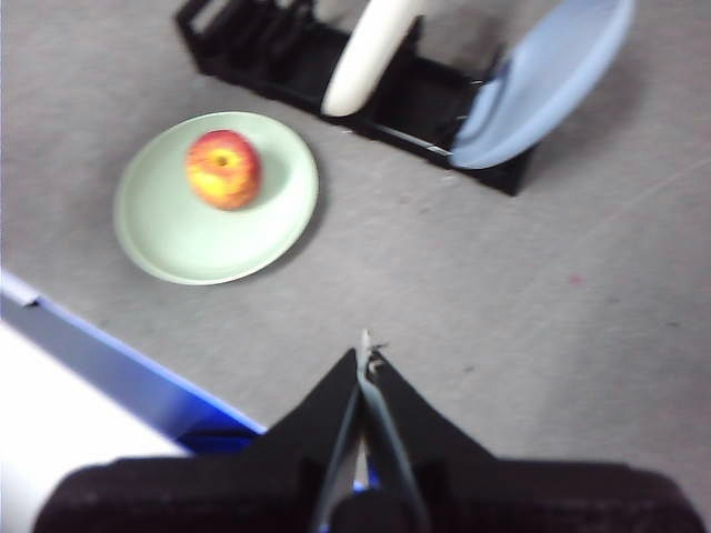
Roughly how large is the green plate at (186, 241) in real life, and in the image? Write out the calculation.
Real span ≈ 20.0 cm
Edges: (116, 198), (316, 198)
Span in the image = 316 − 116 = 200 px
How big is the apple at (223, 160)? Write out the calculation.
Real span ≈ 7.4 cm
Edges: (223, 130), (223, 209)
Span in the image = 209 − 130 = 79 px
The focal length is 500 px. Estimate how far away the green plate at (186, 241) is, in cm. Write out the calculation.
Depth = focal length × real span / span in the image = 500 × 20.0 / 200 = 50.0 cm
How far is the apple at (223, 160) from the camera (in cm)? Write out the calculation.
Depth = focal length × real span / span in the image = 500 × 7.4 / 79 = 46.8 cm
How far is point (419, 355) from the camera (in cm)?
45.3
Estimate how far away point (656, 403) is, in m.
0.427
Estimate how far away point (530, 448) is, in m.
0.418
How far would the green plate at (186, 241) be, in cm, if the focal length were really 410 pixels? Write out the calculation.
Depth = focal length × real span / span in the image = 410 × 20.0 / 200 = 41.0 cm
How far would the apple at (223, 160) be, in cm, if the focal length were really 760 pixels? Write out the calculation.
Depth = focal length × real span / span in the image = 760 × 7.4 / 79 = 71.2 cm
